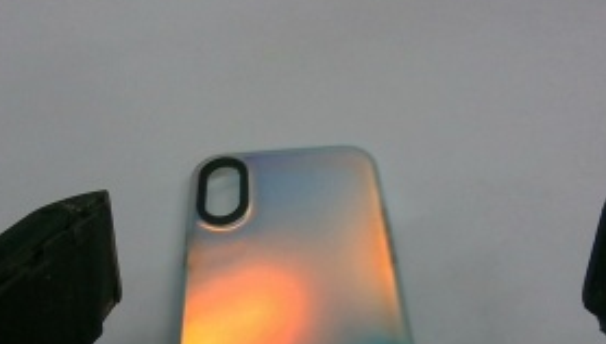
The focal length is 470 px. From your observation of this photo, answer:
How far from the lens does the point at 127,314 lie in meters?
0.158

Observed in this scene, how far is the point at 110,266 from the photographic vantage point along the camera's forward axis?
84 millimetres

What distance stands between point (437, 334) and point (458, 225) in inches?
1.80

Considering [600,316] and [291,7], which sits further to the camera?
[291,7]

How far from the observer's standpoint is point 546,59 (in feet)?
0.804

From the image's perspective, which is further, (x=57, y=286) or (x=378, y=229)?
(x=378, y=229)

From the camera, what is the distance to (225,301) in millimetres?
156

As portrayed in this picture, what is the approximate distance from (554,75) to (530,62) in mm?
14

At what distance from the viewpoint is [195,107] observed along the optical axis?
219 millimetres

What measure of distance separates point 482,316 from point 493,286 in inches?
0.52

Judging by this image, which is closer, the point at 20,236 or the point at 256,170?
the point at 20,236

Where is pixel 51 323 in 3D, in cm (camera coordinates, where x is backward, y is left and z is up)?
(-6.9, 3.7, -2.2)

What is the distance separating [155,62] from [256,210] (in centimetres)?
10.7

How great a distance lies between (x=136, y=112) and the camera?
0.217m

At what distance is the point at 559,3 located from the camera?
0.911 feet

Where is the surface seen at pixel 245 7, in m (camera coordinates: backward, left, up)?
(-0.269, 0.032, 0.092)

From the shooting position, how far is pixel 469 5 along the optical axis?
27.4cm

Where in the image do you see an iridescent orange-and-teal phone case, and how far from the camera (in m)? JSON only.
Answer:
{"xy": [286, 301], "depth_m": 0.156}
